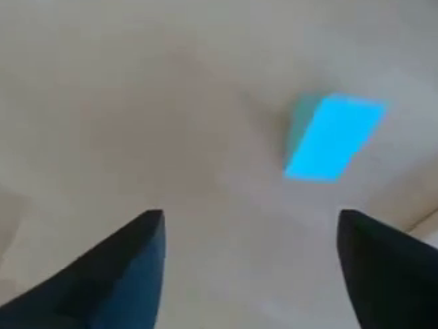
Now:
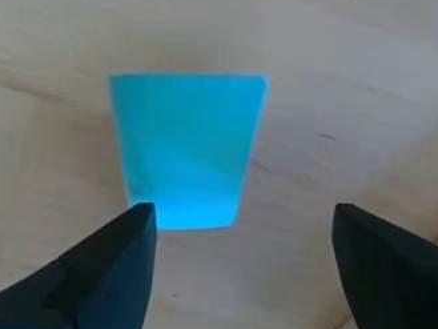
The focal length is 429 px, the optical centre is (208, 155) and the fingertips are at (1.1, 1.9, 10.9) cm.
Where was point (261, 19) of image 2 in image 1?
[373, 74]
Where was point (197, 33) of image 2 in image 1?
[340, 77]
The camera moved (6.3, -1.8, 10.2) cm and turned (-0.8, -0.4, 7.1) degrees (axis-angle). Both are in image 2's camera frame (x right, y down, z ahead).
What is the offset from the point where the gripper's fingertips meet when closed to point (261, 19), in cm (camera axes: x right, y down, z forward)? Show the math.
Match in image 1: (373, 74)
Lens distortion: small
With the camera's turn undone = (373, 74) rotated by (0.8, 0.4, -7.1) degrees = (365, 47)
Shift in x = 365 - 261 = 104 px
Pixels from centre = 365 - 208 = 157 px
Depth = (focal length * move right - pixels from centre * move ahead) / shift = (429 * 6.3 - 157 * 10.2) / 104 = (2702.7 - 1601.4) / 104 = 1101.3 / 104 = 10.6 cm
Right of the camera = (x - centre x) * depth / focal length = (261 - 208) * 10.6 / 429 = 1.3 cm
Down from the camera = (y - centre y) * depth / focal length = (19 - 155) * 10.6 / 429 = -3.4 cm
Offset = (right, down, depth) - fingertips = (1.3, -3.4, 10.6) - (1.1, 1.9, 10.9) = (0.2, -5.3, -0.3) cm
Between the fingers? no
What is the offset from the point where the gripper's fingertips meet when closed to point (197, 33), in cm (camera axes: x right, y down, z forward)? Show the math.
Match in image 1: (340, 77)
Lens distortion: small
With the camera's turn undone = (340, 77) rotated by (0.8, 0.4, -7.1) degrees = (333, 55)
Shift in x = 333 - 197 = 136 px
Pixels from centre = 333 - 208 = 125 px
Depth = (focal length * move right - pixels from centre * move ahead) / shift = (429 * 6.3 - 125 * 10.2) / 136 = (2702.7 - 1275) / 136 = 1427.7 / 136 = 10.5 cm
Right of the camera = (x - centre x) * depth / focal length = (197 - 208) * 10.5 / 429 = -0.3 cm
Down from the camera = (y - centre y) * depth / focal length = (33 - 155) * 10.5 / 429 = -3.0 cm
Offset = (right, down, depth) - fingertips = (-0.3, -3.0, 10.5) - (1.1, 1.9, 10.9) = (-1.4, -4.9, -0.4) cm
Between the fingers? no
